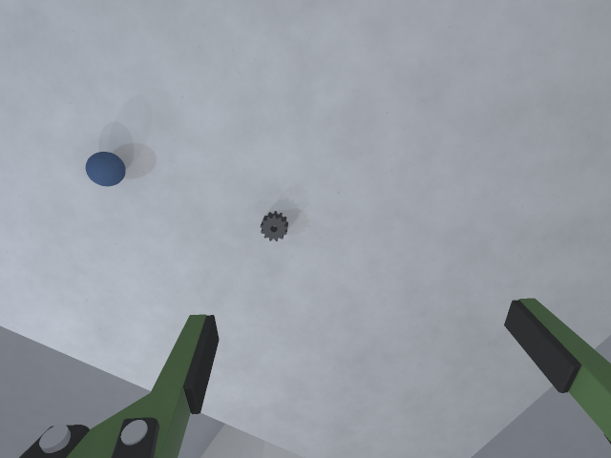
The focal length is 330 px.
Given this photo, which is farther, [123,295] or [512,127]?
[123,295]

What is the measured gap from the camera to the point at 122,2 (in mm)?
340

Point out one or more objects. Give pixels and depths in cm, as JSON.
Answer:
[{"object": "gear", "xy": [273, 230], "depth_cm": 41.2}, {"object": "ball", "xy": [105, 169], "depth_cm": 36.3}]

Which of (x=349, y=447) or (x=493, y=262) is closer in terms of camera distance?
(x=493, y=262)

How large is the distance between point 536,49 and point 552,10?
37 millimetres

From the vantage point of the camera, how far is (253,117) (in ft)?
1.24

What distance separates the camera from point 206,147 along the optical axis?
39.0 cm

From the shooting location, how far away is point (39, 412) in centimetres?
155.4

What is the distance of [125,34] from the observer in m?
0.35

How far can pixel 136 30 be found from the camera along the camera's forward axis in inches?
13.72

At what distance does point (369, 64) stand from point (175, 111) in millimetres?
226

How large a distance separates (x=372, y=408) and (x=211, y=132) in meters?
0.49

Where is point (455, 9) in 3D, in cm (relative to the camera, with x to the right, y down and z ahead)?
(15.7, -23.0, 34.1)

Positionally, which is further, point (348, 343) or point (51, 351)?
point (51, 351)

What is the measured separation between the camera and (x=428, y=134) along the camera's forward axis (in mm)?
385

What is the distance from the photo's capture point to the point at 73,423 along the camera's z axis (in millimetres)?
1577

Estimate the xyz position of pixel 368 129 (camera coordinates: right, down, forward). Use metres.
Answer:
(0.074, -0.117, 0.383)

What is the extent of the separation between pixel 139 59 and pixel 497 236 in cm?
48.1
